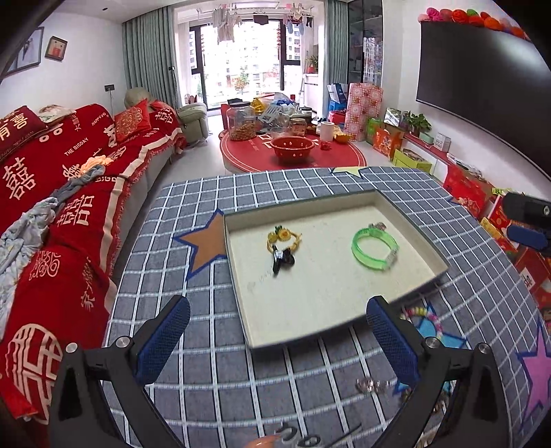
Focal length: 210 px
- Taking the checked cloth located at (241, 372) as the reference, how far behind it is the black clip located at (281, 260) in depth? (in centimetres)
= 9.4
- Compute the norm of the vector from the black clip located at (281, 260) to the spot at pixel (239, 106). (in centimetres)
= 105.9
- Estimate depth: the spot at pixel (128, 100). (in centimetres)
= 159.7
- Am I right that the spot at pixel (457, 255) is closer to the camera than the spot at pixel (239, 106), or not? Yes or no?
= yes
